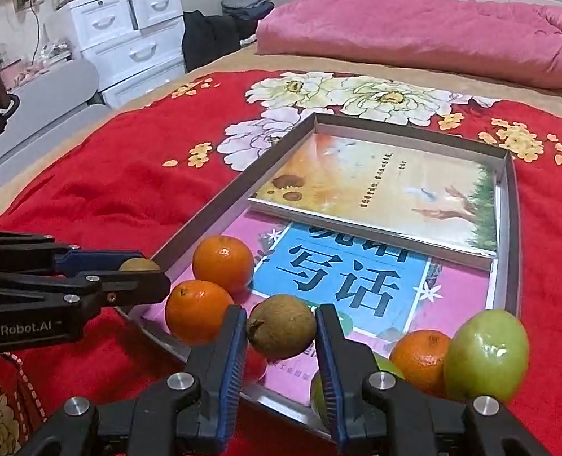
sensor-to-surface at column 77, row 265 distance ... 17.7 cm.
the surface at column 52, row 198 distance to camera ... 35.4 cm.
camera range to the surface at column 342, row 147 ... 35.0 cm.
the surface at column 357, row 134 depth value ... 36.2 cm.
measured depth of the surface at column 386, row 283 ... 22.1 cm.
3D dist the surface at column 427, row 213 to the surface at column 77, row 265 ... 24.9 cm.
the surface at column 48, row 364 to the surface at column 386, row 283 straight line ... 24.8 cm.
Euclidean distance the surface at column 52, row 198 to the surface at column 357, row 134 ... 36.7 cm.
